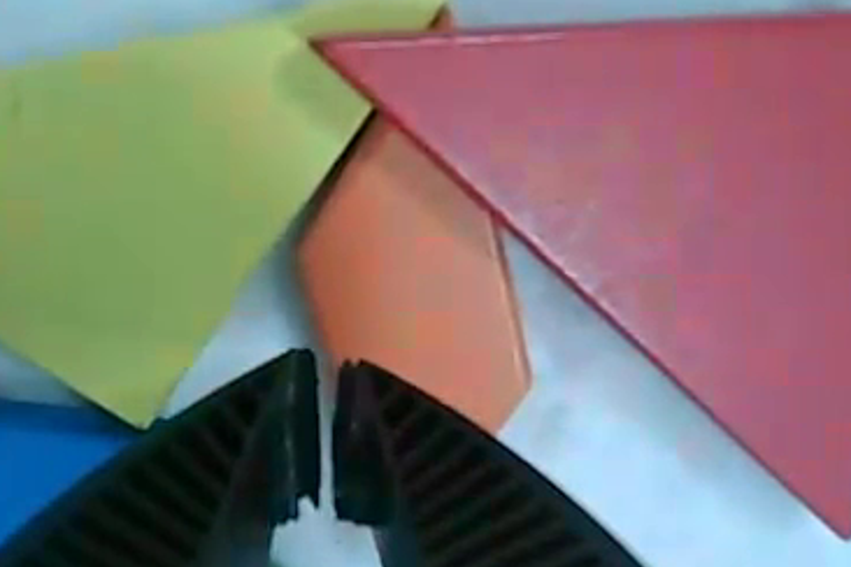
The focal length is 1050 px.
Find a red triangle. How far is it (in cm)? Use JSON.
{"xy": [701, 168], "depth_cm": 12.4}
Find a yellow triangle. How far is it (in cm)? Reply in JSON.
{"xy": [87, 203], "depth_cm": 13.2}
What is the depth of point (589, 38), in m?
0.120
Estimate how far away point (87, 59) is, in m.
0.127
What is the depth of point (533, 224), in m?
0.126
